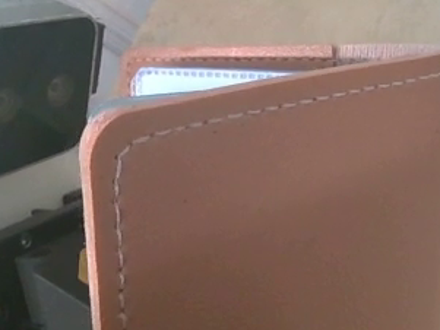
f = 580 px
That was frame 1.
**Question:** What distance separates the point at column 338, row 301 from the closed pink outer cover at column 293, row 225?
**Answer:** About 0.020 m, straight-line.

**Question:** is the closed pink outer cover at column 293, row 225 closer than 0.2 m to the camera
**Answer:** Yep

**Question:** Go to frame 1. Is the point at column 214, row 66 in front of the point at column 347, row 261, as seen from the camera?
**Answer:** Nope

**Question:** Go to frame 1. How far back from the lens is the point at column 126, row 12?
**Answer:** 0.790 m or so.

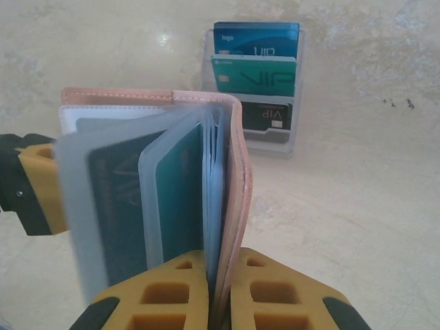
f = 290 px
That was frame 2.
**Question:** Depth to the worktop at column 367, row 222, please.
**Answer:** About 0.292 m from the camera.

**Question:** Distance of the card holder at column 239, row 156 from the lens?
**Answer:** 0.076 m.

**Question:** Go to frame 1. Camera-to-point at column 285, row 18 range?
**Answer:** 0.544 m, roughly.

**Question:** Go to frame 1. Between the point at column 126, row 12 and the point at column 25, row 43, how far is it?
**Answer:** 0.678 m or so.

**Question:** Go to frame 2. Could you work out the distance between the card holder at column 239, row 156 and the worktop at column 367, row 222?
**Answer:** Just about 0.267 m.

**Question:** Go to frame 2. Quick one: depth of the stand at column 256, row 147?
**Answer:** 0.334 m or so.

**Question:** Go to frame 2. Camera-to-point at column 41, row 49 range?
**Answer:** 0.446 m from the camera.

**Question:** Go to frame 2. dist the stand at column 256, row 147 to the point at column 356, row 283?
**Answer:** Looks like 0.174 m.

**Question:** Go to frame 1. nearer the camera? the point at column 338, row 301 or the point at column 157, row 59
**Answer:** The point at column 338, row 301 is nearer the lens.

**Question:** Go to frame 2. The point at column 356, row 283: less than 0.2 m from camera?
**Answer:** Nope

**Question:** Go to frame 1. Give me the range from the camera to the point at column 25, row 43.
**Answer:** The camera is 0.140 m from the point at column 25, row 43.

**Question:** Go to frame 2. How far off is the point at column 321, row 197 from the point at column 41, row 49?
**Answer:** Estimated: 0.470 m.

